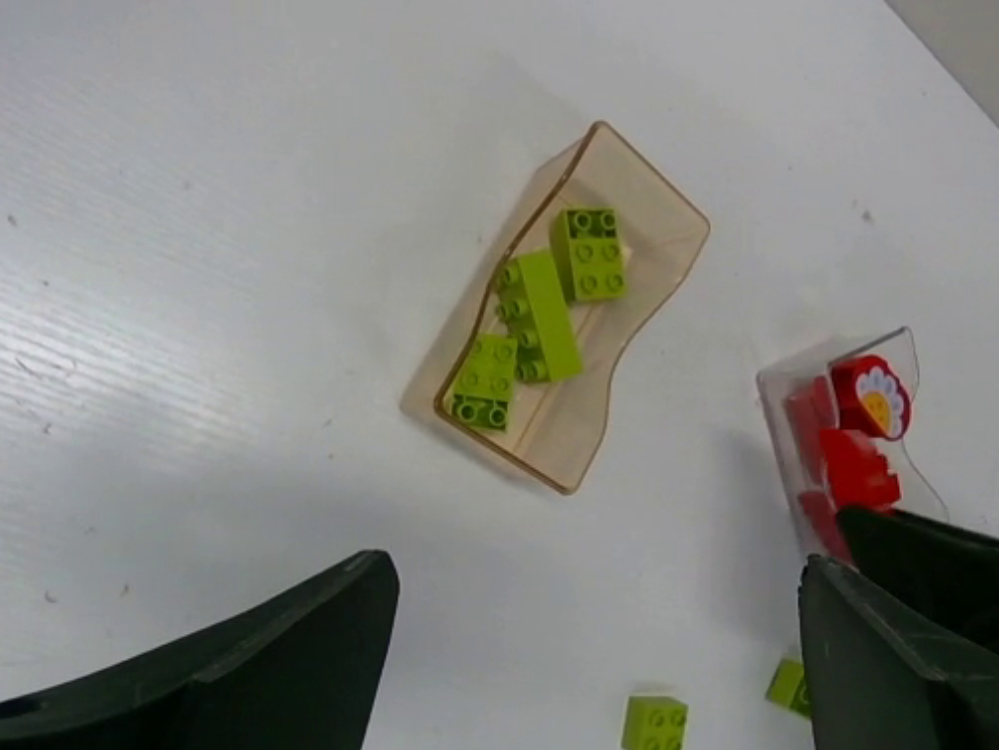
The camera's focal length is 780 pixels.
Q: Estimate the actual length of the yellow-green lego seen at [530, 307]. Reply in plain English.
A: It comes to about 61 millimeters.
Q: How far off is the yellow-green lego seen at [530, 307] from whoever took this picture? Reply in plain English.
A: It's roughly 381 millimeters from the lens.
